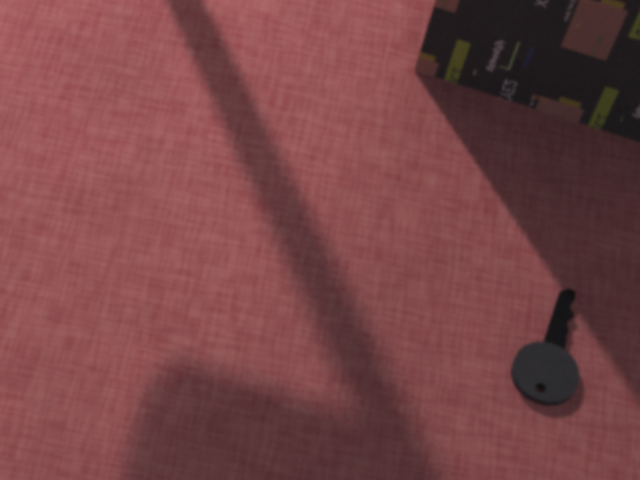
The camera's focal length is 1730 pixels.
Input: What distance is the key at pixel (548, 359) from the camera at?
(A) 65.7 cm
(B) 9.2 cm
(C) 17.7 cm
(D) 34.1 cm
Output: (A)
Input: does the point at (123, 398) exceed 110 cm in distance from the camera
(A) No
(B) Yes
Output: (A)
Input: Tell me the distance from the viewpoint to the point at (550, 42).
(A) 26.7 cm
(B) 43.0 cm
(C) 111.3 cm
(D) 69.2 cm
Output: (D)
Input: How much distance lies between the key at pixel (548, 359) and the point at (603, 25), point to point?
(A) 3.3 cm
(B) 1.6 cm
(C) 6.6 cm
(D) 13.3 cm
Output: (D)
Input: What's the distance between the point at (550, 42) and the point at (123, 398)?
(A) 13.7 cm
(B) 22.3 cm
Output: (B)
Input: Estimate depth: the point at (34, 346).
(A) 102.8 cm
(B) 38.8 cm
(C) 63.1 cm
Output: (C)
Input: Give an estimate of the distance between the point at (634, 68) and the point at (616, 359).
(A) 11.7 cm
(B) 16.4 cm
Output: (A)
